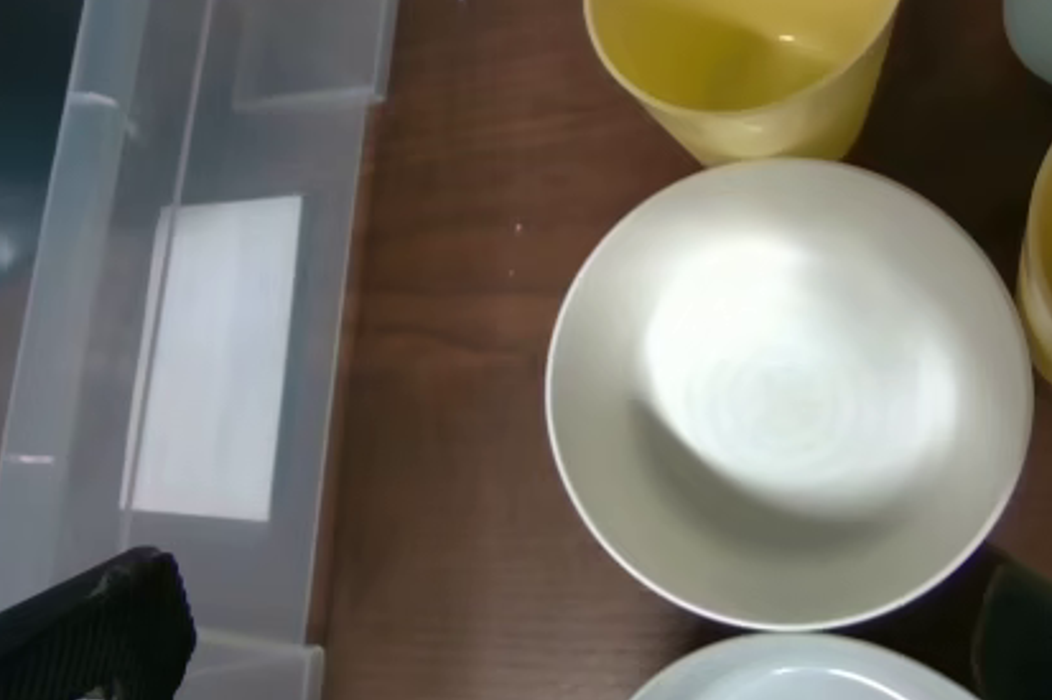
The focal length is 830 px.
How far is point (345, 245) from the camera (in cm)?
31.2
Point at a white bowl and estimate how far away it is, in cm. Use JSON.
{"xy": [790, 375], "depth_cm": 24.9}
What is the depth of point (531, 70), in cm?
30.2
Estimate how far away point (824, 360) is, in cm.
24.6
